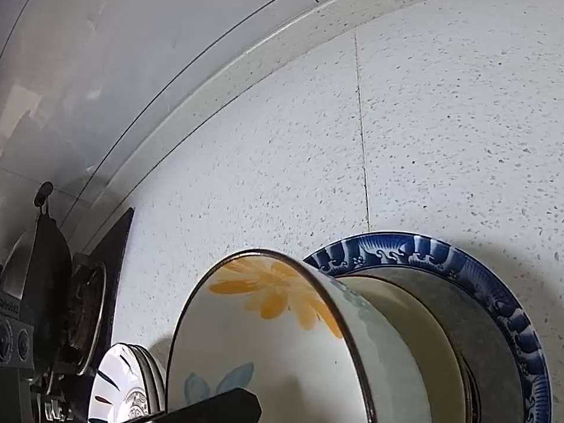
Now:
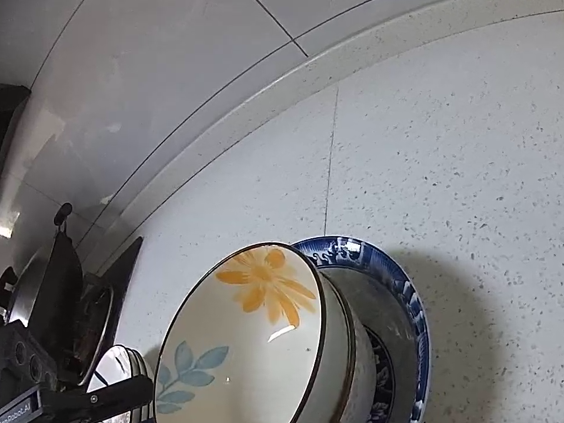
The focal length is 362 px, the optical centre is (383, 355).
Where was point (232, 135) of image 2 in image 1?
[230, 89]
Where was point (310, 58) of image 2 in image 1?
[322, 3]
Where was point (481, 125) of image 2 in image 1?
[547, 93]
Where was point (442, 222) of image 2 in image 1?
[517, 209]
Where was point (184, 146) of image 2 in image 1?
[175, 105]
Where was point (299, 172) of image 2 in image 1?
[322, 132]
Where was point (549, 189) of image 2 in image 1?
out of view
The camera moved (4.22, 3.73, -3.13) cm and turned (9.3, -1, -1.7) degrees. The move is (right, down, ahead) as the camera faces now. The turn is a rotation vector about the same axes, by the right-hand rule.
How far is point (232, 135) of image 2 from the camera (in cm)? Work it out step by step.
In image 1: (230, 89)
Lens distortion: too large to triangulate
Estimated depth ≈ 42.7 cm
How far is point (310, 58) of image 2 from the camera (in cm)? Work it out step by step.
In image 1: (322, 3)
Lens distortion: too large to triangulate
Estimated depth ≈ 34.1 cm
